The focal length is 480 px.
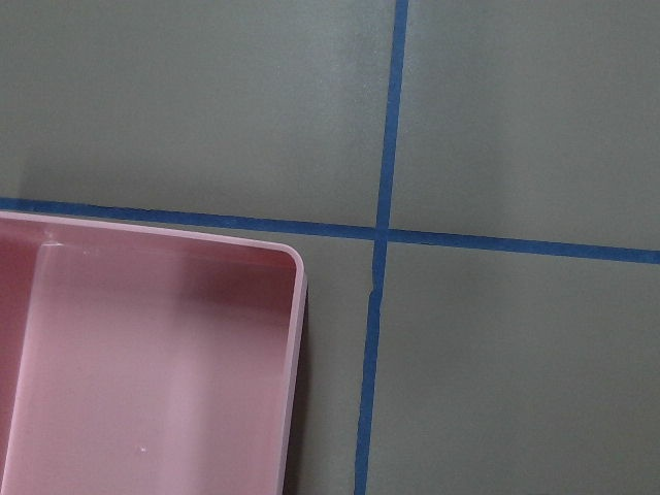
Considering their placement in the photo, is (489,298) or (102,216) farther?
(102,216)

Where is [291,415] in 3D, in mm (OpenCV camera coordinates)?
(-31, 130, 366)

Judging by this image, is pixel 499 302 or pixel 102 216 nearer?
pixel 499 302

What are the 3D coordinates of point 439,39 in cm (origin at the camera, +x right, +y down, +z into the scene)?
(8.8, -16.7, 38.6)

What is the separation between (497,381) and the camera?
363 millimetres

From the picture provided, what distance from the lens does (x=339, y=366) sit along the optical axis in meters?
0.372

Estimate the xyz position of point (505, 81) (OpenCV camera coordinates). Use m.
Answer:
(0.139, -0.131, 0.380)

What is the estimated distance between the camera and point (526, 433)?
0.359 meters

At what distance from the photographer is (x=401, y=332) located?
0.371m

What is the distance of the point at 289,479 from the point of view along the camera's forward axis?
36.8 cm

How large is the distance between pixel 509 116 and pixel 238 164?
0.723 ft

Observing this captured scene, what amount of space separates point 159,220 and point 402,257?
200 millimetres

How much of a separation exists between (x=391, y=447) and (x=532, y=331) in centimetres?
14.0

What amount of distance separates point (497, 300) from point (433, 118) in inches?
6.00

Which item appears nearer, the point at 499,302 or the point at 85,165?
the point at 499,302

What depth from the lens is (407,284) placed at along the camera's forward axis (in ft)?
1.224

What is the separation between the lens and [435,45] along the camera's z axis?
1.266 ft

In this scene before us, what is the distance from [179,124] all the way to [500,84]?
262mm

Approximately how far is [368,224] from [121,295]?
0.208 m

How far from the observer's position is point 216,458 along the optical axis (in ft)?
1.216

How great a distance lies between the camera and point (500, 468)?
1.175 ft
